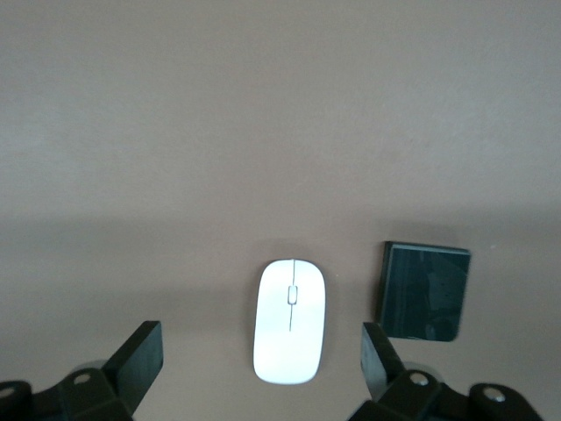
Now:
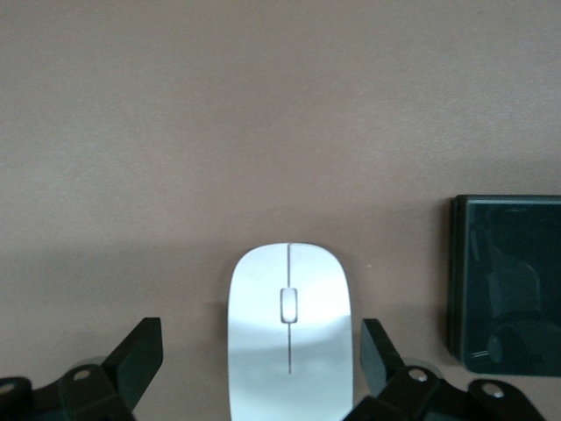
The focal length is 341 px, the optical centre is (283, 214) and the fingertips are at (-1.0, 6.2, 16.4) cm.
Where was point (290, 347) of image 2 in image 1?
[291, 317]
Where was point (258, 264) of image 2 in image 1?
[276, 270]
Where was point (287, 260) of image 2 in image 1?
[293, 270]
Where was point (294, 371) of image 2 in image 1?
[293, 330]
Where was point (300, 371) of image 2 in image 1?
[295, 331]
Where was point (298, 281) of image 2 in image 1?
[298, 282]
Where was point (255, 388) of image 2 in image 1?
[270, 338]
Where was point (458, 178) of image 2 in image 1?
[389, 230]
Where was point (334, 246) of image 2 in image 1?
[318, 262]
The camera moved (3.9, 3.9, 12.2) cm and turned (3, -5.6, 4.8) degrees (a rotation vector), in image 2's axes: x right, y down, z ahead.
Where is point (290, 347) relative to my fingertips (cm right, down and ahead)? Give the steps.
Same point in image 1: (291, 317)
Lens distortion: small
With the camera's turn undone = (291, 317) rotated by (-3, 5.6, -4.8) degrees = (335, 335)
Shift in x = 335 − 290 = 45 px
Pixels from centre = 335 − 283 = 52 px
Depth = (focal length × move right − pixels from centre × move ahead) ÷ shift = (341 × 3.9 − 52 × 12.2) ÷ 45 = (1329.9 − 634.4) ÷ 45 = 695.5 ÷ 45 = 15.5 cm
Right of the camera = (x − centre x) × depth ÷ focal length = (290 − 283) × 15.5 ÷ 341 = 0.3 cm
Down from the camera = (y − centre y) × depth ÷ focal length = (347 − 214) × 15.5 ÷ 341 = 6.0 cm
From the fingertips = (right, down, depth) − fingertips = (0.3, 6.0, 15.5) − (-1.0, 6.2, 16.4) = (1.3, -0.2, -0.9) cm
Between the fingers? yes
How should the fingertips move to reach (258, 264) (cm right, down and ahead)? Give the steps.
Same point in image 1: (276, 270)
Lens distortion: small
With the camera's turn undone = (276, 270) rotated by (-3, 5.6, -4.8) degrees = (315, 288)
Shift in x = 315 − 258 = 57 px
Pixels from centre = 315 − 283 = 32 px
Depth = (focal length × move right − pixels from centre × move ahead) ÷ shift = (341 × 3.9 − 32 × 12.2) ÷ 57 = (1329.9 − 390.4) ÷ 57 = 939.5 ÷ 57 = 16.5 cm
Right of the camera = (x − centre x) × depth ÷ focal length = (258 − 283) × 16.5 ÷ 341 = -1.2 cm
Down from the camera = (y − centre y) × depth ÷ focal length = (264 − 214) × 16.5 ÷ 341 = 2.4 cm
From the fingertips = (right, down, depth) − fingertips = (-1.2, 2.4, 16.5) − (-1.0, 6.2, 16.4) = (-0.2, -3.8, 0.1) cm
Between the fingers? no
